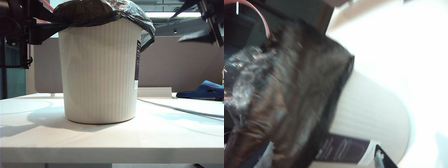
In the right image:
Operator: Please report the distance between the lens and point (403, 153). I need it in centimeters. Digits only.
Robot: 27
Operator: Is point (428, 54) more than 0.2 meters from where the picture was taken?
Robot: Yes.
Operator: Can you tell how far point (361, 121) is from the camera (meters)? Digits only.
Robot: 0.20
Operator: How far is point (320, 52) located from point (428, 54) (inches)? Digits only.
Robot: 9
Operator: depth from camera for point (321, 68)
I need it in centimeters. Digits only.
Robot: 18
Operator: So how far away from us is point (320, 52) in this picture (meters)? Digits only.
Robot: 0.19
